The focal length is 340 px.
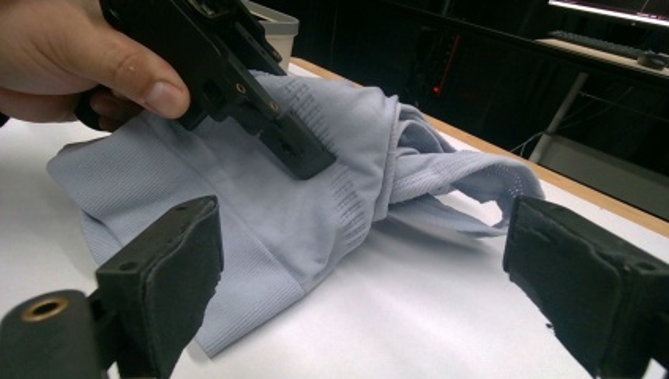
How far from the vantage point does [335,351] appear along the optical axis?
17.3 cm

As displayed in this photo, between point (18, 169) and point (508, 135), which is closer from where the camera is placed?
point (18, 169)

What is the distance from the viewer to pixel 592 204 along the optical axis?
0.364 metres

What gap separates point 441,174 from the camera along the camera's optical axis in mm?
203

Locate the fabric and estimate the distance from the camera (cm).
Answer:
(261,213), 20.6 cm

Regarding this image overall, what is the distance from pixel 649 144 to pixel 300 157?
1.755m

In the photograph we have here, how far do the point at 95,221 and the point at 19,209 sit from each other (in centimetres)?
6.0

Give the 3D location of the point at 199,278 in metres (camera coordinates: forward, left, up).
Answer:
(0.079, 0.031, -0.021)

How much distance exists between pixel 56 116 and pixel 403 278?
8.88 inches

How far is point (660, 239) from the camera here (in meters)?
0.324

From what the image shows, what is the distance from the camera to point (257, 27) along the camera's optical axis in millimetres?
200

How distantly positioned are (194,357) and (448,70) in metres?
2.102

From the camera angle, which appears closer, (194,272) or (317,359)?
(194,272)

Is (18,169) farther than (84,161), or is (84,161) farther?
(18,169)

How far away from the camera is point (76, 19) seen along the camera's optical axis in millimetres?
148

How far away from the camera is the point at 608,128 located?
1.417 meters

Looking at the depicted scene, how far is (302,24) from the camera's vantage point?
1457 millimetres

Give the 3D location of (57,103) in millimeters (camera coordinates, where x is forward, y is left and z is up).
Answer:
(184, 149, 47)
